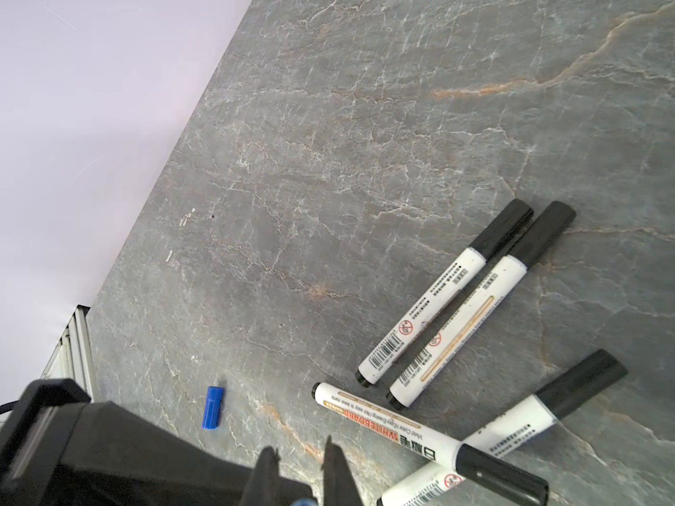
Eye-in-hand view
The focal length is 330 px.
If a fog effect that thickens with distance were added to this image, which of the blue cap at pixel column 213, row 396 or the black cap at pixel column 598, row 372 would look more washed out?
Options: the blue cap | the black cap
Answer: the blue cap
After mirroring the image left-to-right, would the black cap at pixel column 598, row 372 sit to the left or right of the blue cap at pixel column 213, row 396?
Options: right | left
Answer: left
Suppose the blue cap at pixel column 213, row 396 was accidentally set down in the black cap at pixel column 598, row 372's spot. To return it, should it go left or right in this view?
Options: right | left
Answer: left
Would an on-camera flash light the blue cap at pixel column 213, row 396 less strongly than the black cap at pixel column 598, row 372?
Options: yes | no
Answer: yes
